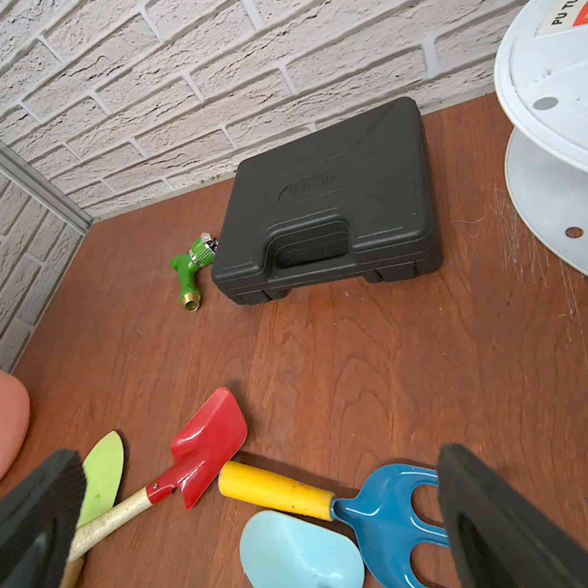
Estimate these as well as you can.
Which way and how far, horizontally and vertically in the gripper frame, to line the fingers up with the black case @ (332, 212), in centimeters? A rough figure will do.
right 6 cm, down 3 cm

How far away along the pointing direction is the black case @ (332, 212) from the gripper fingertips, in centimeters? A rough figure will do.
28 cm

